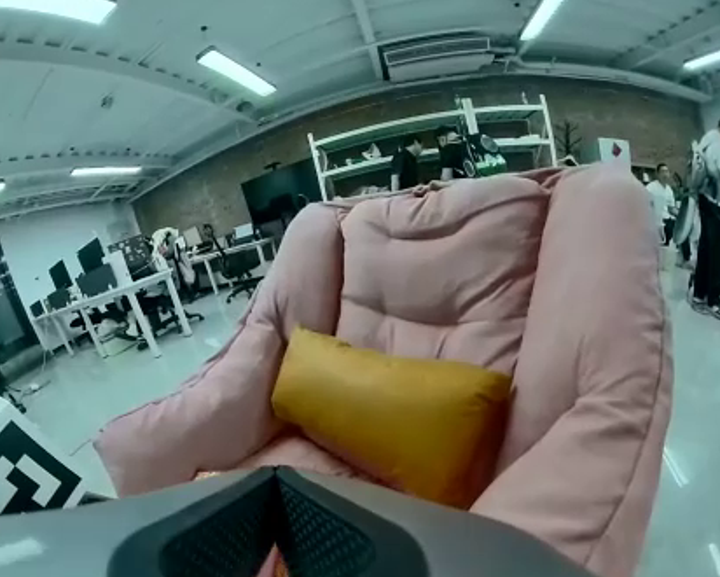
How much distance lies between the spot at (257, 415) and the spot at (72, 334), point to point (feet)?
About 16.3 feet
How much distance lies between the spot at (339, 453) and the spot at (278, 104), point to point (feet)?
About 15.0 feet
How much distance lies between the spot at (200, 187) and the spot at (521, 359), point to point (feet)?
About 17.3 feet
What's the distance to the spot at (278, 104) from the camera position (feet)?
About 11.8 feet
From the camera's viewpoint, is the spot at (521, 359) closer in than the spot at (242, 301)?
Yes
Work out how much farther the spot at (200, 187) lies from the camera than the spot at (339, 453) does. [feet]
About 12.4 feet
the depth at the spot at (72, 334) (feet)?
About 8.7 feet
